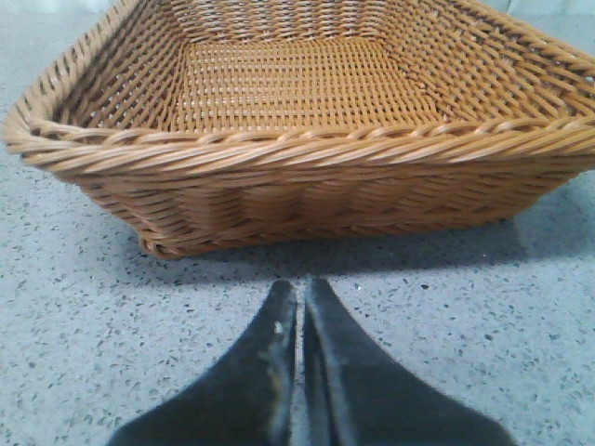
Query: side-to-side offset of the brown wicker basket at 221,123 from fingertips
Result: Maybe 4.4 centimetres left.
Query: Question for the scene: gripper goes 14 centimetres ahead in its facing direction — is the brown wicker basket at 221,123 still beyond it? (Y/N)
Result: Y
